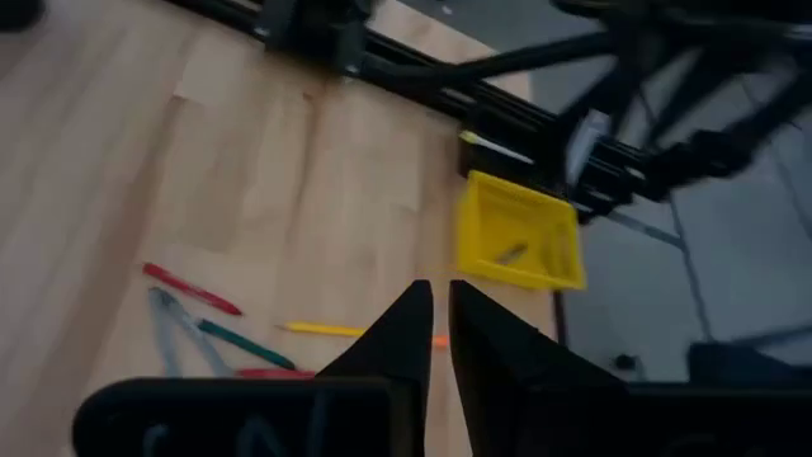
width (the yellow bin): 156 mm
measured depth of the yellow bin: 540 mm
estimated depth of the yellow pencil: 367 mm
